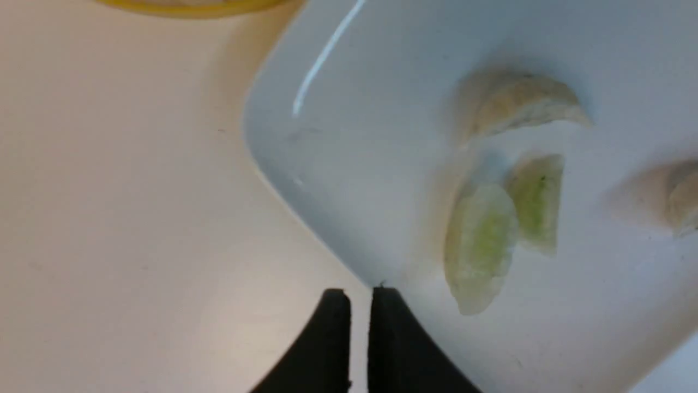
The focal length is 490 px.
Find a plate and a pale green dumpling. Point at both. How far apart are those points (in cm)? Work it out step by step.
Plate: pixel (381, 67), depth ≈ 23.2 cm
Pale green dumpling: pixel (483, 225), depth ≈ 23.5 cm
Offset across the image ≈ 8.9 cm
Depth offset = 23.5 - 23.2 = 0.3 cm
Straight-line distance = √(offset across the image² + depth offset²) = √(8.9² + 0.3²) = 8.9 cm
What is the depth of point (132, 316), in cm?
25.4
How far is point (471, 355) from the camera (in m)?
0.26
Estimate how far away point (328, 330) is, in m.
0.09
